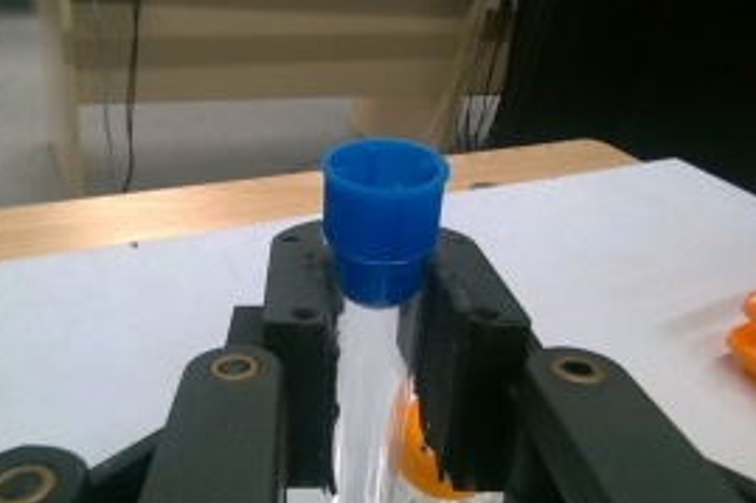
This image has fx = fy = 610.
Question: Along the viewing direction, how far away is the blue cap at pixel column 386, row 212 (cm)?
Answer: 9.1cm

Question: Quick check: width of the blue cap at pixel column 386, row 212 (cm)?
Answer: 1.8cm

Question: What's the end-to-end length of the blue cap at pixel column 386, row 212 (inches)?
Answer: 1.1in

